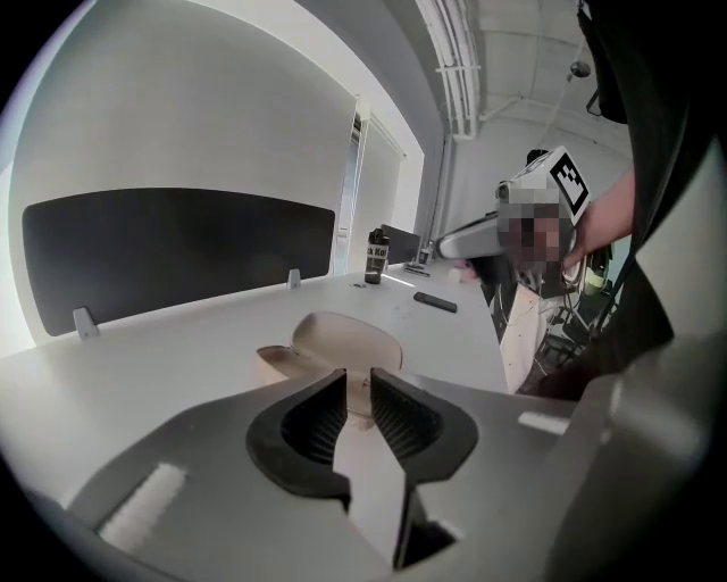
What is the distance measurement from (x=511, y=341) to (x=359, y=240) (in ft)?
6.541

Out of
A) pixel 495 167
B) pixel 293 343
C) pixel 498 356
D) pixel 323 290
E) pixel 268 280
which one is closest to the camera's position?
pixel 293 343

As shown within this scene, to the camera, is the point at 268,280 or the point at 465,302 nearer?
the point at 268,280

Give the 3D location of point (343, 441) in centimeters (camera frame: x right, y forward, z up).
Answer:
(-1.7, 14.0, -15.4)

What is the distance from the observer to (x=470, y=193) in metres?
2.297

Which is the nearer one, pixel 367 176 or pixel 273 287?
pixel 273 287

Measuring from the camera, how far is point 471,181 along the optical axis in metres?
2.235

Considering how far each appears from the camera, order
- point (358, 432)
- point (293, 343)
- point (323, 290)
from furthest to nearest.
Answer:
point (323, 290)
point (293, 343)
point (358, 432)

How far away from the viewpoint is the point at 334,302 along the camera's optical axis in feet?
1.496

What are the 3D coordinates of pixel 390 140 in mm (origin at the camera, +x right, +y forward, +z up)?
(233, 1092, 1194)

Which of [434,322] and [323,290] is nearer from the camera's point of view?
[434,322]

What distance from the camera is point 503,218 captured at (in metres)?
0.125

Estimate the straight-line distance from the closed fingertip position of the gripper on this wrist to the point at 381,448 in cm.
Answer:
11.2

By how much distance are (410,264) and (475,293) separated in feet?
2.065

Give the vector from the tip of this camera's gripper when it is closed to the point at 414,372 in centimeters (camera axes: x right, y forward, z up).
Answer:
(7.7, 14.1, -7.8)

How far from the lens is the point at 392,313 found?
446 mm

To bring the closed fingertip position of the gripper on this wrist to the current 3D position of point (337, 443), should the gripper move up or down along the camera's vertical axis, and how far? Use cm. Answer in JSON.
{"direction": "down", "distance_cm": 10.1}

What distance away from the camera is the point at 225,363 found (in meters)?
0.197

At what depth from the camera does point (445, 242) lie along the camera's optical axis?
0.495 ft

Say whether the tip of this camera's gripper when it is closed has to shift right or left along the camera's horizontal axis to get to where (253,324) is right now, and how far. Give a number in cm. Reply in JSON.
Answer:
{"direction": "left", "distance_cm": 21.7}

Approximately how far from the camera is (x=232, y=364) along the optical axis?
0.200 metres

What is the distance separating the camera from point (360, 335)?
0.822 feet

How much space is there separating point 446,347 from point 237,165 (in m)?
0.765

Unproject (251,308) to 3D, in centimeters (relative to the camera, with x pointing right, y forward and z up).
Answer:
(-24.8, 34.9, -4.2)

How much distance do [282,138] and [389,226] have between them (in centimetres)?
66.4

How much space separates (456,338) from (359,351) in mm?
255

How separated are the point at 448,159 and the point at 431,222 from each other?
3.634ft
